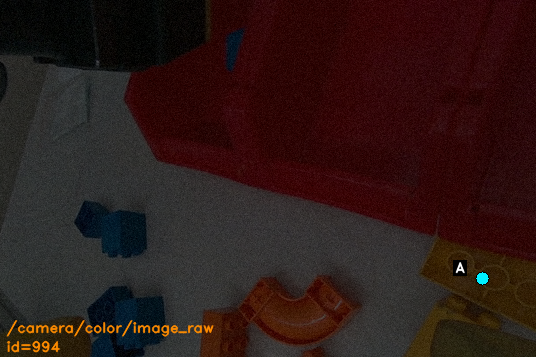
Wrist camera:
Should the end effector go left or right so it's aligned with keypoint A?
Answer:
right
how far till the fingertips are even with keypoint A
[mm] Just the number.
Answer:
77
